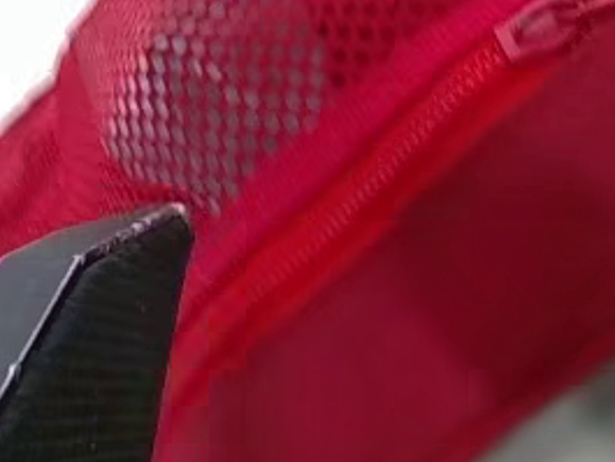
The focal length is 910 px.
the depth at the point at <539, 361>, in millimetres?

106 millimetres

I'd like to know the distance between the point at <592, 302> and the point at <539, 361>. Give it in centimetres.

0.9 centimetres

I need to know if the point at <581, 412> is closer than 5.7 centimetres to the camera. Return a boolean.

false

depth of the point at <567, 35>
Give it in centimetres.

10.3 centimetres

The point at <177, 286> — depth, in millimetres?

98 millimetres

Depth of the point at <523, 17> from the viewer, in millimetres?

107 millimetres

